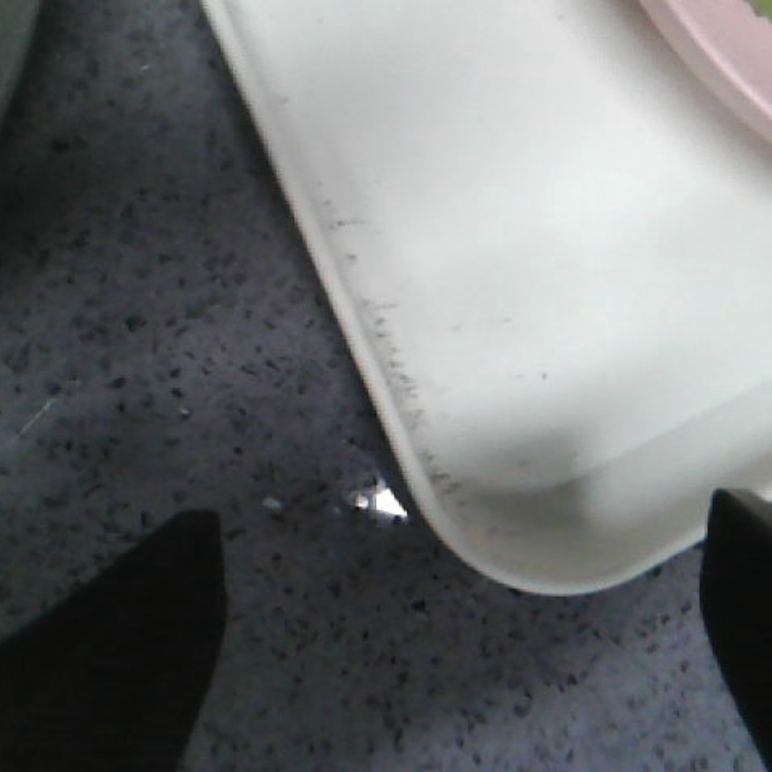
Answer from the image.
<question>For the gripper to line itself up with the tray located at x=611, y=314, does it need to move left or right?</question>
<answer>Right</answer>
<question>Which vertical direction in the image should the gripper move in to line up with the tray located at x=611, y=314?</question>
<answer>Up</answer>
